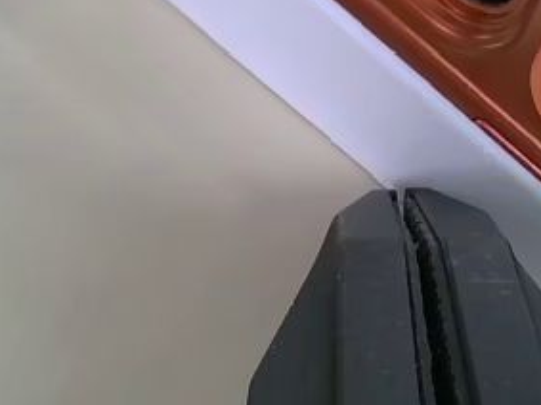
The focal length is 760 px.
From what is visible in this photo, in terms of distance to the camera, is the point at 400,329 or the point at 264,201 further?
the point at 264,201

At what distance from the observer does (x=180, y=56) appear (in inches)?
4.08

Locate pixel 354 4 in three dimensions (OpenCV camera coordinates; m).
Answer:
(0.010, -0.024, 0.088)

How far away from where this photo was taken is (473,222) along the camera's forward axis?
3.29 inches

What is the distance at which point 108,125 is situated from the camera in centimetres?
9.7

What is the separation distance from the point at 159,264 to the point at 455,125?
3.9cm

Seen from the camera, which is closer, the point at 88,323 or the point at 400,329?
the point at 400,329

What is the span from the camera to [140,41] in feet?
0.34

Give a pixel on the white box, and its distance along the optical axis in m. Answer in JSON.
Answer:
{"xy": [293, 48], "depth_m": 0.093}

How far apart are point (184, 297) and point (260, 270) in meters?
0.01

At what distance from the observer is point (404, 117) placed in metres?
0.09

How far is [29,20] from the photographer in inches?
3.84

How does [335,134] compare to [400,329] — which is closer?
[400,329]

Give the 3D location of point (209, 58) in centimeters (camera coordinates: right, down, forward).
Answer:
(-0.8, -2.0, 10.5)

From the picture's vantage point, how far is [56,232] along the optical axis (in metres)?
0.09

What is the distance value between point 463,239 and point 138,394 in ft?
0.13

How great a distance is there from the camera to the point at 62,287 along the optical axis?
8.8cm
